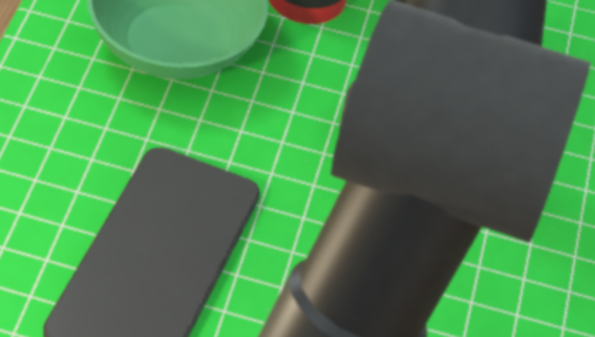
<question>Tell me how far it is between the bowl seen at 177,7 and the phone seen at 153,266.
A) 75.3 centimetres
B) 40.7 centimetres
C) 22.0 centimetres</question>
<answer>C</answer>
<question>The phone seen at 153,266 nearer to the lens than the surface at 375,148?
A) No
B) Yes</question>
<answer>A</answer>
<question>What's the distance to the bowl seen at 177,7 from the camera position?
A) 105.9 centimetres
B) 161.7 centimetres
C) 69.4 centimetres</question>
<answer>A</answer>
